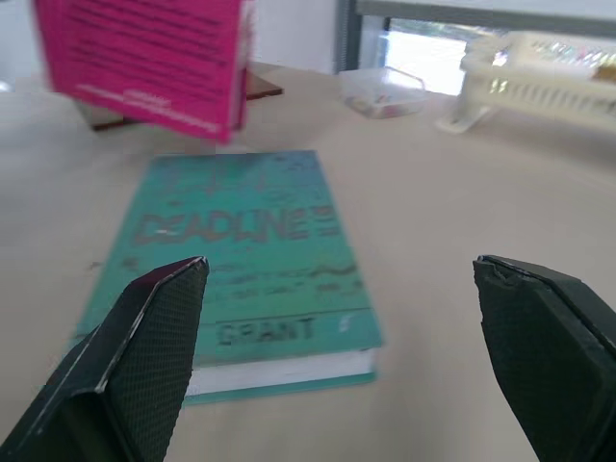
What's the distance to the spot at (292, 196) from the camera position, in inches? Use a full sentence.
Answer: The scene depth at the spot at (292, 196) is 12.4 in.
Is the distance from the camera to the spot at (370, 96) smaller than the distance from the camera to the spot at (289, 260)?
Answer: No.
How far apart, point to point, are the spot at (289, 260) and the spot at (260, 293), in inches? Use a full sentence.
Answer: A straight line from the spot at (289, 260) to the spot at (260, 293) would be 1.4 in long.
Estimate the distance from the camera to the spot at (226, 347). (in inches) Use a full sentence.
Answer: Looking through the camera, the spot at (226, 347) is about 7.4 in away.
Say whether the spot at (472, 73) sits closer to the lens than the spot at (603, 106) does.
Answer: No.
What distance separates the spot at (260, 293) from the camera, in inches? Use a full sentence.
Answer: The range from the camera to the spot at (260, 293) is 8.7 in.
